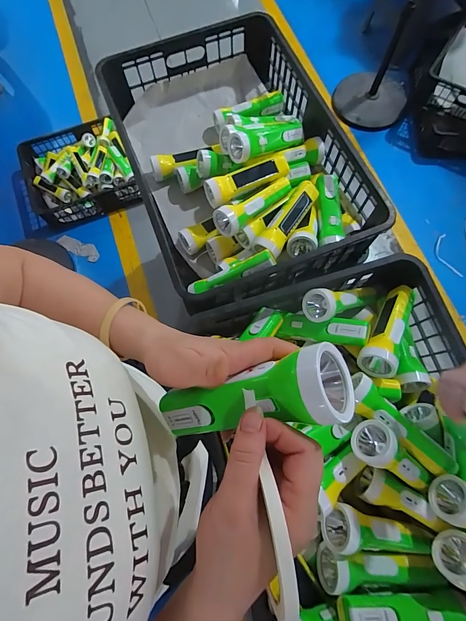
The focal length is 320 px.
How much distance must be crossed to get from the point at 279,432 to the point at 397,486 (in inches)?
12.98

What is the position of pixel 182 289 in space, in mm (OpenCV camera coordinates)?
(-84, -35, 532)

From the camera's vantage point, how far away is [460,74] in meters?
1.61

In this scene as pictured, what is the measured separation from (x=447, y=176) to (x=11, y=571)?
6.663 feet

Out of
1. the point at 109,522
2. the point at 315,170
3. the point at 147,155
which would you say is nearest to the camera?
the point at 109,522

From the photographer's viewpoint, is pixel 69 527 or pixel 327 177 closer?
pixel 69 527

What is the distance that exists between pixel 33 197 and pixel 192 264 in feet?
4.26

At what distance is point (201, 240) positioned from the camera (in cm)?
66.0

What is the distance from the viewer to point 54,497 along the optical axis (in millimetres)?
157

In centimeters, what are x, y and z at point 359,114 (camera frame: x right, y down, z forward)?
(67.8, -105.4, 170.9)

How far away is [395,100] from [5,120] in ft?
7.24

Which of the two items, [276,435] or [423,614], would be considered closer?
[276,435]

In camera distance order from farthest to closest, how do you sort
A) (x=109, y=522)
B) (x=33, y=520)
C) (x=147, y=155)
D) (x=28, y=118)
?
(x=28, y=118) > (x=147, y=155) > (x=109, y=522) > (x=33, y=520)

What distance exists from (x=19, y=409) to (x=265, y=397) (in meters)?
0.15

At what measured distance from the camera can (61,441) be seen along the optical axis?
16.9 centimetres

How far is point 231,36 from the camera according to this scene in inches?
29.73

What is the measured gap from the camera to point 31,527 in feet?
0.48

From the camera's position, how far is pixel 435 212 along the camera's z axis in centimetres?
155.5

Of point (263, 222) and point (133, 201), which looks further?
point (133, 201)

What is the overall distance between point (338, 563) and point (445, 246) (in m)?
1.50

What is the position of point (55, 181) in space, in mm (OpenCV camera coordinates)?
(-822, -598, 1476)

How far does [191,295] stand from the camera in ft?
1.73

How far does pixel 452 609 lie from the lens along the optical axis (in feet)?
1.31
